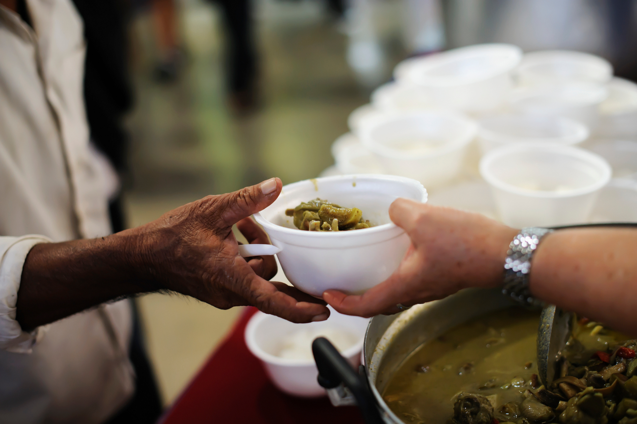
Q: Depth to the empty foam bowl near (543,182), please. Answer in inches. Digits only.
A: 24.1
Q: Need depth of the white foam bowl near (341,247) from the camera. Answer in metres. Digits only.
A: 0.375
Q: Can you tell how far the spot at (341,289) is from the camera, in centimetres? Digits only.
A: 39.9
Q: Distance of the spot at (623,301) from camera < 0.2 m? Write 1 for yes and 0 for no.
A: 0
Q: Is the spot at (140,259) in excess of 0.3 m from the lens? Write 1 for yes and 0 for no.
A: 1
